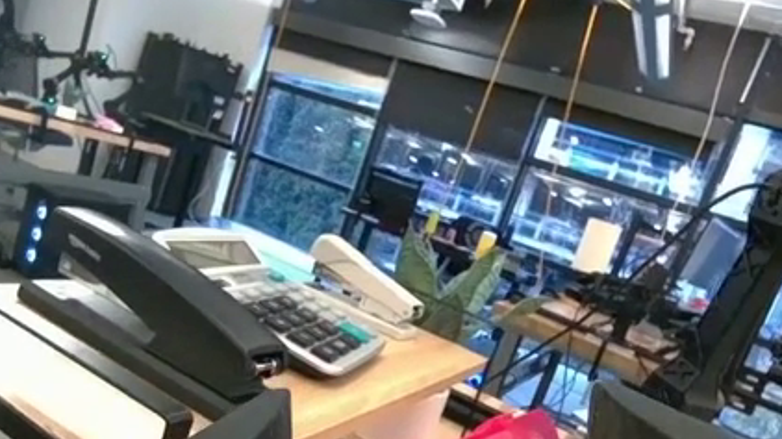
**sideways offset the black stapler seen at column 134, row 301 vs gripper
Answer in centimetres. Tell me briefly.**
13.4 centimeters left or so.

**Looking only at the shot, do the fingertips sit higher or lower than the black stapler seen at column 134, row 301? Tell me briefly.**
In the shot, the fingertips appear lower than the black stapler seen at column 134, row 301.

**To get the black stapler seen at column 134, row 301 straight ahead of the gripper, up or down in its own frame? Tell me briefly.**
Go down.

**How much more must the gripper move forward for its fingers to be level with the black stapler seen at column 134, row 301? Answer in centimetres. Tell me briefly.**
Roughly 17.8 centimeters ahead of the tips.

